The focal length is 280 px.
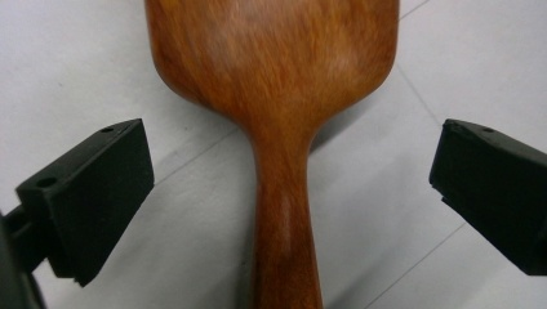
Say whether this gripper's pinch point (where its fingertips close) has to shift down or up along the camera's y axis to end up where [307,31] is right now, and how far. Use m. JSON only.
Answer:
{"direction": "up", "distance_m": 0.025}

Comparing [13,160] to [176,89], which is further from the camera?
[13,160]

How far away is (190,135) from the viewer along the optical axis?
11.6cm

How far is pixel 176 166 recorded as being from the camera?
0.376 ft

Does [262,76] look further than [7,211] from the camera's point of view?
No

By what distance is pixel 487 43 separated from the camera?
13.3cm

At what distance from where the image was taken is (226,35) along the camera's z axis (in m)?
0.068

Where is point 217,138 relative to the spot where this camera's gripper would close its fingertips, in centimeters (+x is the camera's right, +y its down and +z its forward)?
(-2.8, -0.2, 0.9)

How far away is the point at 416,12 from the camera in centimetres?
13.0

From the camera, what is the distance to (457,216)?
12.6 cm

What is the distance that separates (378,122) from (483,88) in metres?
0.055

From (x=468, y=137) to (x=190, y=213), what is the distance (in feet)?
0.324

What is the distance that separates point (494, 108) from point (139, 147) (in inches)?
6.01

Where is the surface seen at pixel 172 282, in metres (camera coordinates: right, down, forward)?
(-0.041, 0.051, 0.111)

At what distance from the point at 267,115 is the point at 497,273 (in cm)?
13.3

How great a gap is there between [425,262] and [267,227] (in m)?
0.088

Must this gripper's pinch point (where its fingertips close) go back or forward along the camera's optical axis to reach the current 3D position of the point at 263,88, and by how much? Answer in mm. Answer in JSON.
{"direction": "back", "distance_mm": 38}

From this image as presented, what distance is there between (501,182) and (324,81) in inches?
1.93

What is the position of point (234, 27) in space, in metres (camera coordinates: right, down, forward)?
(-0.010, -0.031, 0.067)

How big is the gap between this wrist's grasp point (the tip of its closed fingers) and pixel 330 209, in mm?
36

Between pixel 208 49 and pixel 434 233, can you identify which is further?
pixel 434 233

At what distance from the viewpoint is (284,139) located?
73mm

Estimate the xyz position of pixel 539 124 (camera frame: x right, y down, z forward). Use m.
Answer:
(0.127, -0.015, 0.133)

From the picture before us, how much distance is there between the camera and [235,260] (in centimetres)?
11.4

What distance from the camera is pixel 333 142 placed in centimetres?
12.2
